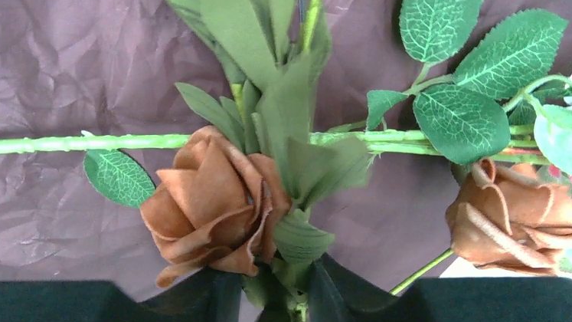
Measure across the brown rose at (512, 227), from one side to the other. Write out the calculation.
True size ≈ 3.4 cm
Edge pixels: (490, 267), (539, 182)
Size in the image = sqrt((539 - 490)^2 + (267 - 182)^2) = 98 px
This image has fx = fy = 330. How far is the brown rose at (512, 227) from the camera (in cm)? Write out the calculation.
Depth = focal length * true size / size in the image = 330 * 3.4 / 98 = 11.4 cm
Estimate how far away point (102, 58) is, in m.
0.11
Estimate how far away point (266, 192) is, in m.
0.10
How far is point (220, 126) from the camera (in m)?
0.11
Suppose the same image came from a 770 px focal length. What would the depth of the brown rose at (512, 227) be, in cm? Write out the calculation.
Depth = focal length * true size / size in the image = 770 * 3.4 / 98 = 26.7 cm
